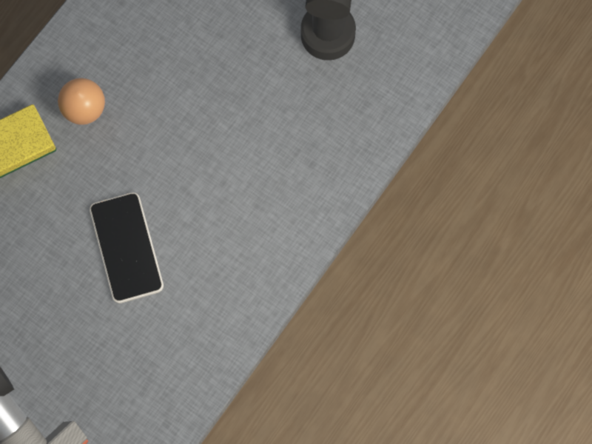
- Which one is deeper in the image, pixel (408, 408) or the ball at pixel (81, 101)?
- pixel (408, 408)
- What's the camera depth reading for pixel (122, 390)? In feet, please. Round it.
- approx. 6 ft
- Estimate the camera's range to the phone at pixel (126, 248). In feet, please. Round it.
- approx. 6 ft
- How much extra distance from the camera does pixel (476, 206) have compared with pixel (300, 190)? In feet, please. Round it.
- approx. 3 ft
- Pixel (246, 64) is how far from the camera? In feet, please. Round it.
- approx. 7 ft
